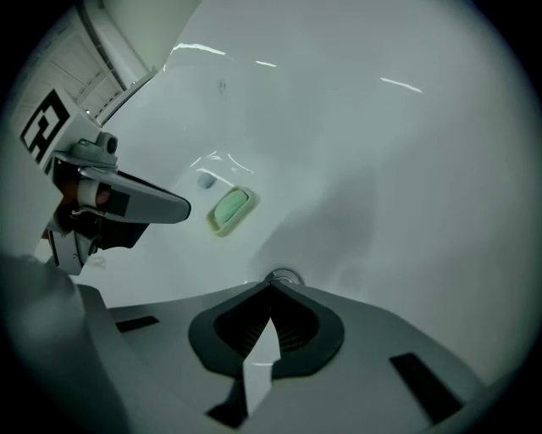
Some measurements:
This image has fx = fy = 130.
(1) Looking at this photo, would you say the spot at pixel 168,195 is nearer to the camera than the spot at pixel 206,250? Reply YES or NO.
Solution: YES
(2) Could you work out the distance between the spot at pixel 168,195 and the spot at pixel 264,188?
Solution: 221 mm
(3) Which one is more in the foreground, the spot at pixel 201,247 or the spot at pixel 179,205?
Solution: the spot at pixel 179,205
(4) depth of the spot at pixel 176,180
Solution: 446 mm
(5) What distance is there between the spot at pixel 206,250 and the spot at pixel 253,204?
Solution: 166 mm
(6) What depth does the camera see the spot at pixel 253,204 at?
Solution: 292 mm
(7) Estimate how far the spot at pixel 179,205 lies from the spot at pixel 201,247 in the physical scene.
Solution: 227 mm
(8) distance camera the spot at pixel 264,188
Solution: 303 mm
